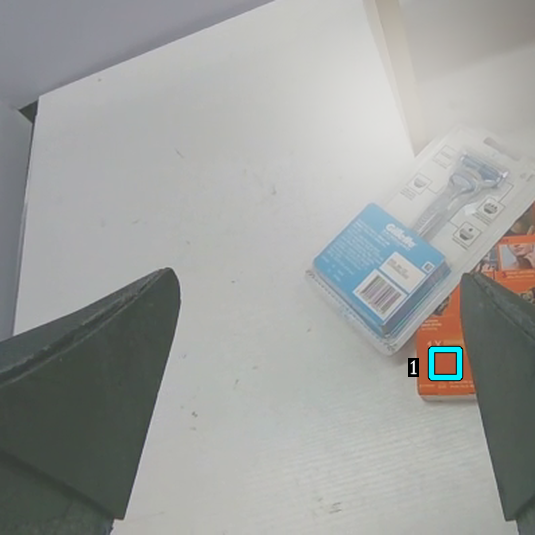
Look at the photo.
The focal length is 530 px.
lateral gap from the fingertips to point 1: Right 7.8 centimeters.
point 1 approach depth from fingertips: 7.4 centimeters.
